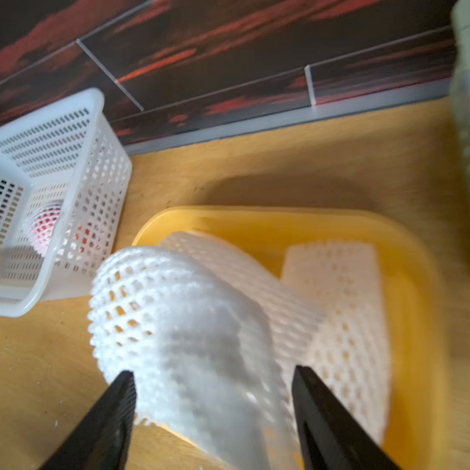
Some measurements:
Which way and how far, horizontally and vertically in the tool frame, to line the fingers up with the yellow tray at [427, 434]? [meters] Go 0.115 m to the right and 0.064 m down.
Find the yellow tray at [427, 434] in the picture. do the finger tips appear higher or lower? In the picture, the finger tips appear higher than the yellow tray at [427, 434].
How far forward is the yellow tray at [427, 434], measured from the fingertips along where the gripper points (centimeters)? That'd be 1.8 cm.
